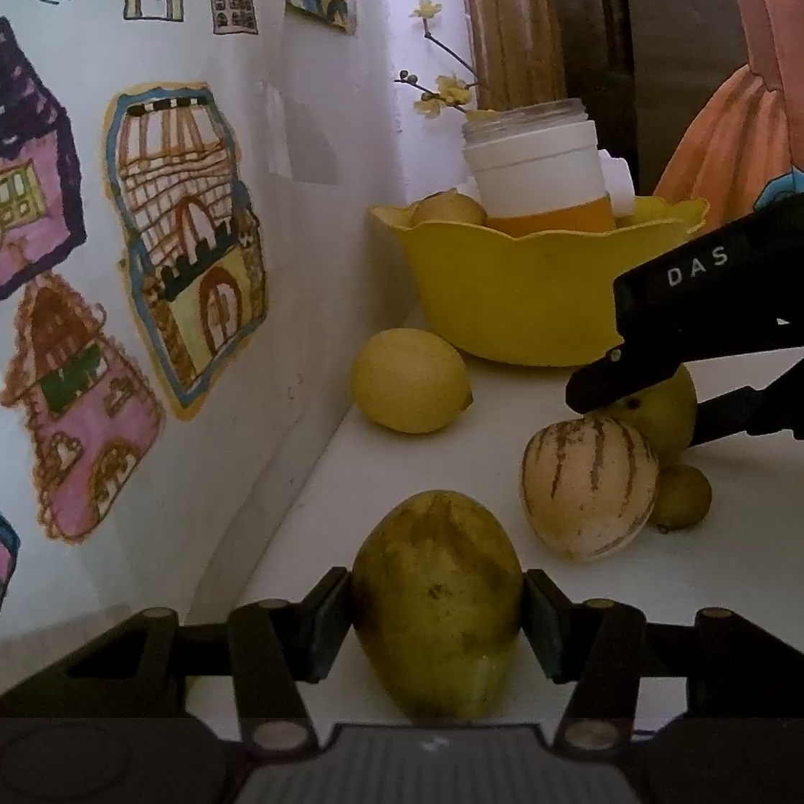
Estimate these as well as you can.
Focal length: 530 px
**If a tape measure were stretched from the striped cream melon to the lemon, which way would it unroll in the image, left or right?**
left

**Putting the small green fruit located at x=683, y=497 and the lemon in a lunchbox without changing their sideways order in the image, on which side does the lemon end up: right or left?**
left

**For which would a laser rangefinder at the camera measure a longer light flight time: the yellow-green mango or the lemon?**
the lemon

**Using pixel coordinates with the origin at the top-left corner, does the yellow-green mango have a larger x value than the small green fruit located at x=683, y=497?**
no

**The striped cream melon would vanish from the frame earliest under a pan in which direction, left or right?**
left

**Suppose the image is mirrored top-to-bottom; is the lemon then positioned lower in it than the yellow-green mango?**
yes

